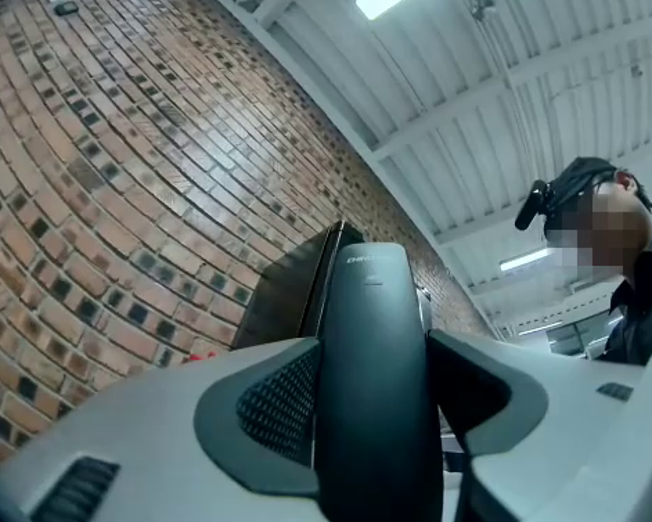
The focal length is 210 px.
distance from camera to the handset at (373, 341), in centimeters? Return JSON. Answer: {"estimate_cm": 8.6}
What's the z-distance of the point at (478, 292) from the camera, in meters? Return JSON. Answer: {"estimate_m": 3.113}
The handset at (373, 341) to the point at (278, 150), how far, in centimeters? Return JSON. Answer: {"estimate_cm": 101.5}
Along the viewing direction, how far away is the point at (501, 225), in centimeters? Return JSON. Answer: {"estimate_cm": 198.7}
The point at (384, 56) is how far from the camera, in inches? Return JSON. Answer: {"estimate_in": 45.8}
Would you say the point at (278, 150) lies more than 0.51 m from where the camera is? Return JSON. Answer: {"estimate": true}
